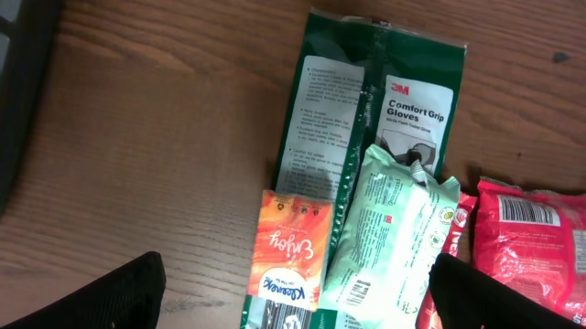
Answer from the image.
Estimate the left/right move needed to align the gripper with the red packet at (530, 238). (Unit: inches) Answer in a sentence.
I need to move sideways to line up with the red packet at (530, 238), and the move is 7in to the right.

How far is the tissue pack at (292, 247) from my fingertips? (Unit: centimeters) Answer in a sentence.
The tissue pack at (292, 247) sits 11cm from the gripper's fingertips.

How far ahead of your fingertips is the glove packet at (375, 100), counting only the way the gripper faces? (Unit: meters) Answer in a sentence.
The glove packet at (375, 100) lies ahead of the gripper tips, along the gripper axis, by 0.17m.

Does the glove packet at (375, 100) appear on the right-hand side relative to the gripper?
Yes.

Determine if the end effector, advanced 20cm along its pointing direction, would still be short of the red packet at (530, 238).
No.

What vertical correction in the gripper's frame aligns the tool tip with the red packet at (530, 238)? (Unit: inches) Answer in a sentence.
For the arm to point straight at the red packet at (530, 238), its up/down shift in the gripper's frame is 3in down.

